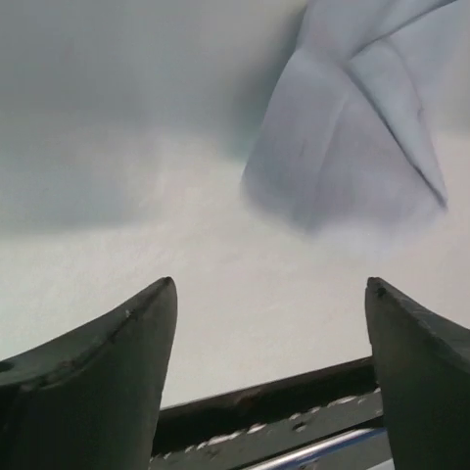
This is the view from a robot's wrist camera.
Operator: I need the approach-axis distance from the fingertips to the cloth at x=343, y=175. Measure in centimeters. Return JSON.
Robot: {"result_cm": 7.3}
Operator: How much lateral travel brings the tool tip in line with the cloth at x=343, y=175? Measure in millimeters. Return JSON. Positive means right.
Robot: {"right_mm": 36}
